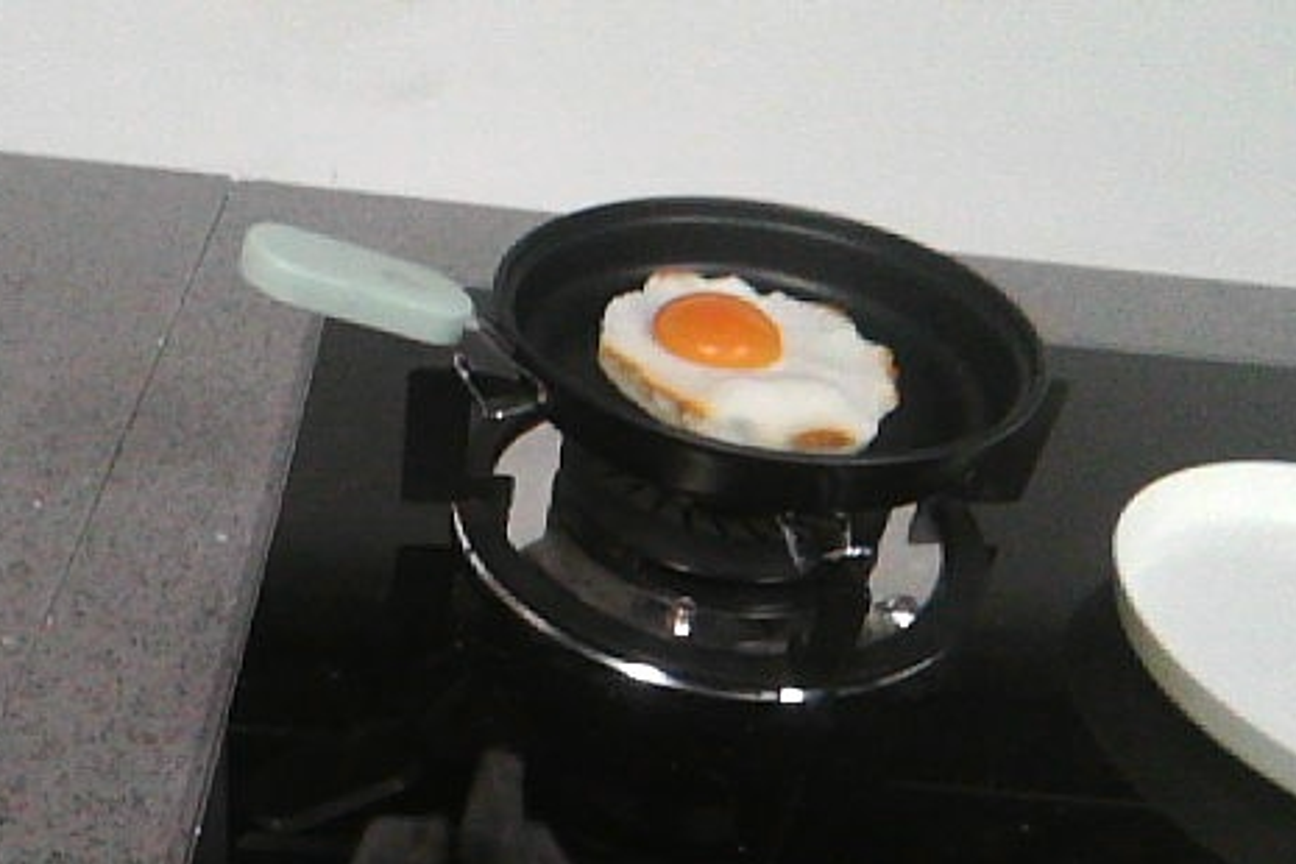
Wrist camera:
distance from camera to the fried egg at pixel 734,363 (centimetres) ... 41.0
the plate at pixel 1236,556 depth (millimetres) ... 469
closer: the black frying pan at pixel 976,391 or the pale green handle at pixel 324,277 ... pale green handle
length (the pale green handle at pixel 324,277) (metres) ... 0.064
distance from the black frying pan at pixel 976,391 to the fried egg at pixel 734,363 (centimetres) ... 7.5
